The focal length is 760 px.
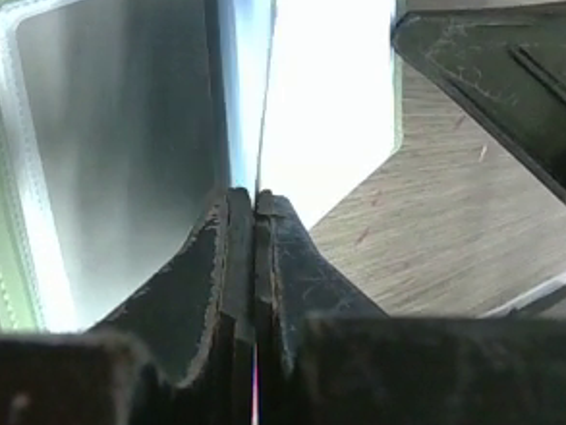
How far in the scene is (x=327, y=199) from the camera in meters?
0.25

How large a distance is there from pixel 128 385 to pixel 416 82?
0.834 ft

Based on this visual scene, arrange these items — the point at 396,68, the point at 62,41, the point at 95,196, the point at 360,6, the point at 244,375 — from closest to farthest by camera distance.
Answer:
the point at 244,375 → the point at 62,41 → the point at 95,196 → the point at 360,6 → the point at 396,68

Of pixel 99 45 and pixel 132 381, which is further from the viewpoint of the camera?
pixel 99 45

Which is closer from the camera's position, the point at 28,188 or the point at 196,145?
the point at 28,188

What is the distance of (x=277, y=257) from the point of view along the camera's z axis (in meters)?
0.11

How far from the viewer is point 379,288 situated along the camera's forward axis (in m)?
0.31

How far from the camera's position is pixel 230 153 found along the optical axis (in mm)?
202

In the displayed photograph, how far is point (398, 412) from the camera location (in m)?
0.03

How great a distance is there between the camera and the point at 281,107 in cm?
21.0

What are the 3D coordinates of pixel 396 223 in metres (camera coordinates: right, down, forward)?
(0.045, 0.004, 0.304)

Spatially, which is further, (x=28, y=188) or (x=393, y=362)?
(x=28, y=188)

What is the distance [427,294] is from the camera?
353mm

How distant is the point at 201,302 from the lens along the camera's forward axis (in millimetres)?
91

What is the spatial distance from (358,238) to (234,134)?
0.320 ft

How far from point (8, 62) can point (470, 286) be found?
29.5cm

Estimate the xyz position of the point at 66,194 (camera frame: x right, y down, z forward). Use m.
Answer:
(-0.048, -0.004, 0.167)

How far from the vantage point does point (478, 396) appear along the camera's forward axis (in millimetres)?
34

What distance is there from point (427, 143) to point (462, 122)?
0.089ft

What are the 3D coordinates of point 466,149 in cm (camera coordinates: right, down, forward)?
(8.0, -2.8, 33.1)

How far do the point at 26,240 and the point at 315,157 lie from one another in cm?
9.8

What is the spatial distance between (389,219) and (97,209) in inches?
5.82

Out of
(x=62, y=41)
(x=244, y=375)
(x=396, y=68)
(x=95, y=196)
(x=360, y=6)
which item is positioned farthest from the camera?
(x=396, y=68)
